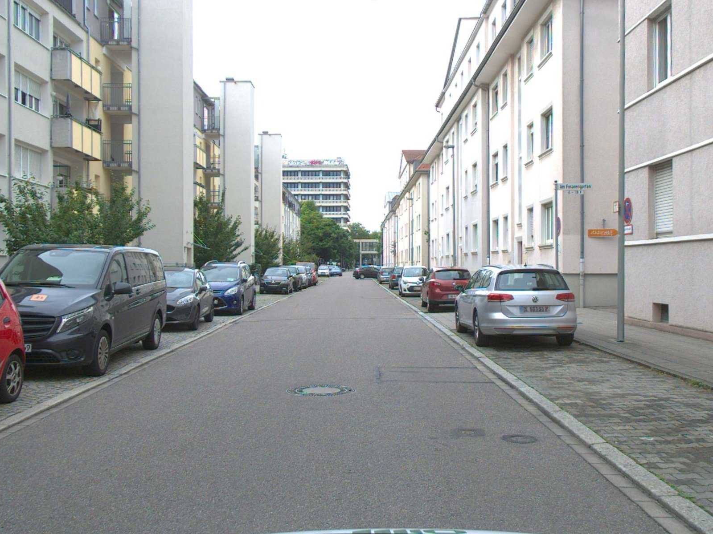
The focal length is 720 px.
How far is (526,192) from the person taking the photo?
2784 centimetres

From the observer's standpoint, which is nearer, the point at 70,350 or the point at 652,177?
the point at 70,350

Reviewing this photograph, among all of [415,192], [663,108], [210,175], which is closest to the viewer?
[663,108]

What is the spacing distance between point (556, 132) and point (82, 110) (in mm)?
22398

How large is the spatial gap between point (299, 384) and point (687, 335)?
7.97 meters

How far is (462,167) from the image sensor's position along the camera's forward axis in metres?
42.0

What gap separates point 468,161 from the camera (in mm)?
40042

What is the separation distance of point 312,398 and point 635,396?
366 centimetres

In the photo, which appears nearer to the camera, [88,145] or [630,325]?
[630,325]

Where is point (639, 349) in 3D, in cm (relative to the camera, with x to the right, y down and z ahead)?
(467, 129, 1180)

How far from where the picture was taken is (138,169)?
36606 mm

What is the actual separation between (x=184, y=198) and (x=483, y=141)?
15388 millimetres

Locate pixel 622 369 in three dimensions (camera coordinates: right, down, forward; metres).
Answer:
(3.77, 1.38, 10.14)

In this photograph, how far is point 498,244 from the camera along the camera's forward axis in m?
33.1

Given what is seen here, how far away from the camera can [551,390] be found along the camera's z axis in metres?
8.48

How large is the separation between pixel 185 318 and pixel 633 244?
34.6 feet

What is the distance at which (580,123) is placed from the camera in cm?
2280

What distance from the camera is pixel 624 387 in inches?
341

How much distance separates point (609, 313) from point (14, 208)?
18.7 metres

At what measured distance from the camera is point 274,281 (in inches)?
1612

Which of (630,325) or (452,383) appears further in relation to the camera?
(630,325)

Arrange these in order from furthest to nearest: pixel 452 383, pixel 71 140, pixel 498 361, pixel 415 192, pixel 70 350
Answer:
pixel 415 192
pixel 71 140
pixel 498 361
pixel 70 350
pixel 452 383

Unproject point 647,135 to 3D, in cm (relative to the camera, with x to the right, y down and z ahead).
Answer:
(628, -271, 1542)
